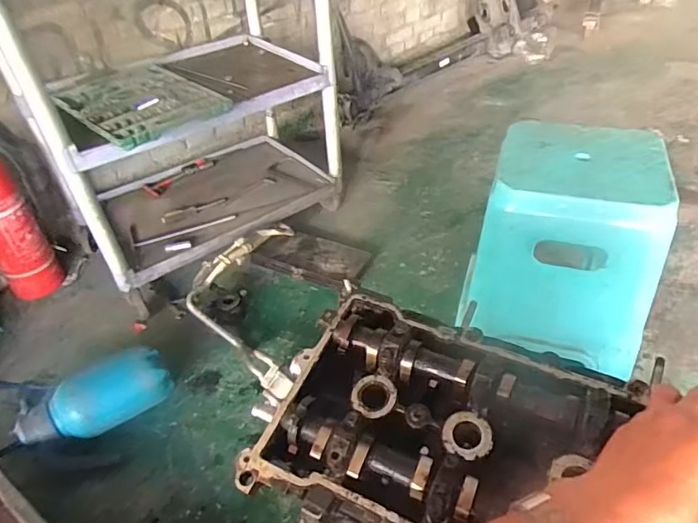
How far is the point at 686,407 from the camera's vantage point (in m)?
0.315

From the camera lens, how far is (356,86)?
73.84 inches

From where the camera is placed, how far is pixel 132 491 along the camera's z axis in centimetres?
95.5

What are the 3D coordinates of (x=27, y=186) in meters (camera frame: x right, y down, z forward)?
(-0.816, -0.191, 1.269)

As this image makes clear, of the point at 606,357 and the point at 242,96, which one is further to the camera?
the point at 242,96

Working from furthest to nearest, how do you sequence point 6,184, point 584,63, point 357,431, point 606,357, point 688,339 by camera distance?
point 584,63, point 6,184, point 688,339, point 606,357, point 357,431

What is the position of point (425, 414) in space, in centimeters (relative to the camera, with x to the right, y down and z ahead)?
(6.6, 13.3, 42.2)

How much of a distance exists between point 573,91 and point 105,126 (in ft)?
6.349

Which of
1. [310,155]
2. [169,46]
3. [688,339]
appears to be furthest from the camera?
[310,155]

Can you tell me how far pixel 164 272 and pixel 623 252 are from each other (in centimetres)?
101.8

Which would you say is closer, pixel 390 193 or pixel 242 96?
pixel 242 96

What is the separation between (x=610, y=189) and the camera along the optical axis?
769mm

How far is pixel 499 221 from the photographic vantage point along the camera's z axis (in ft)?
2.696

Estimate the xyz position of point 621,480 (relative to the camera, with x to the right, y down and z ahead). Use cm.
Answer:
(16.5, 13.2, 29.1)

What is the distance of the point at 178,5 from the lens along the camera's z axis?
4.693 ft

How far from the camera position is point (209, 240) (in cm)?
129.2

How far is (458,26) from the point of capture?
2.496 metres

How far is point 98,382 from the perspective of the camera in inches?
38.23

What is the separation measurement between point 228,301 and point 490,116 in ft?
4.729

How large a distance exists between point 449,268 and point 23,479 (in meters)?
1.020

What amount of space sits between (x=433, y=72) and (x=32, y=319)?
5.576 ft

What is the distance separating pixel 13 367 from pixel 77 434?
1.156 ft
